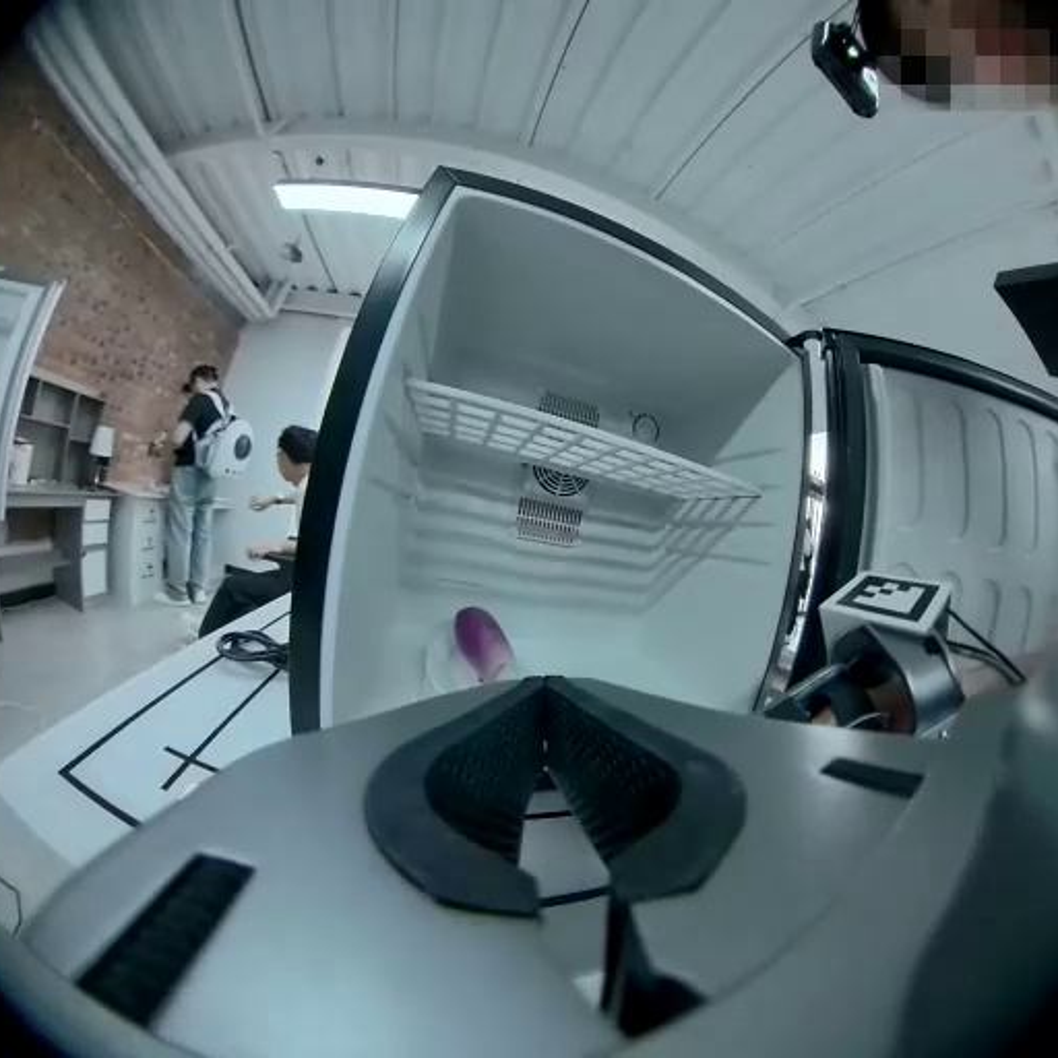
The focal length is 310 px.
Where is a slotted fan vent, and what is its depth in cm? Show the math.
Location: (540, 519)
Endpoints: (518, 516), (579, 528)
Span in pixels = sqrt((579 - 518)^2 + (528 - 516)^2) = 62 px
Real span ≈ 8.5 cm
Distance = focal length * real span / span in pixels = 310 * 8.5 / 62 = 42.5 cm
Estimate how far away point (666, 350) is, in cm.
30.9
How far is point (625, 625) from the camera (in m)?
0.45
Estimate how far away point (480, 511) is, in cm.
39.0
